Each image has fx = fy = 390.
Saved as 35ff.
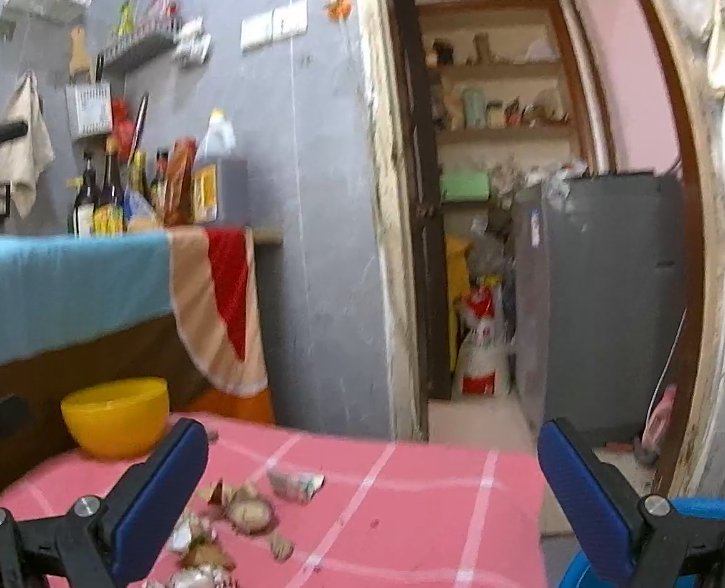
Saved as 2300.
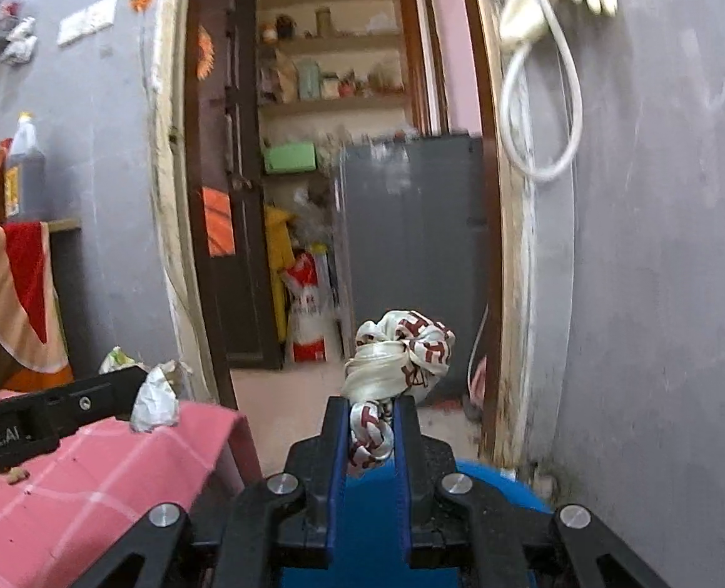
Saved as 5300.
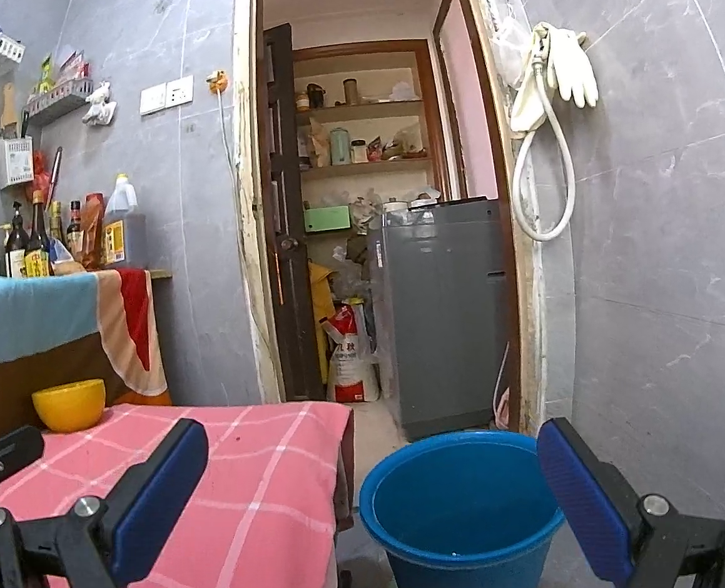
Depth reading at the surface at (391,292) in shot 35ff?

29.1 in

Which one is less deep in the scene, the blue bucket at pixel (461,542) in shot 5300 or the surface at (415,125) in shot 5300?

the blue bucket at pixel (461,542) in shot 5300

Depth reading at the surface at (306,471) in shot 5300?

13.7 in

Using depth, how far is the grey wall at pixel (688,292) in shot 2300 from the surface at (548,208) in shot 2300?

14.2 in

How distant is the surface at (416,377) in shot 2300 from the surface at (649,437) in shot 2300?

23.7 in

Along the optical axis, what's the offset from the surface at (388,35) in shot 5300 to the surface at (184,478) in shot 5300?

-75.9 in

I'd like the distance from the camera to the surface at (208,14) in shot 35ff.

29.7 in

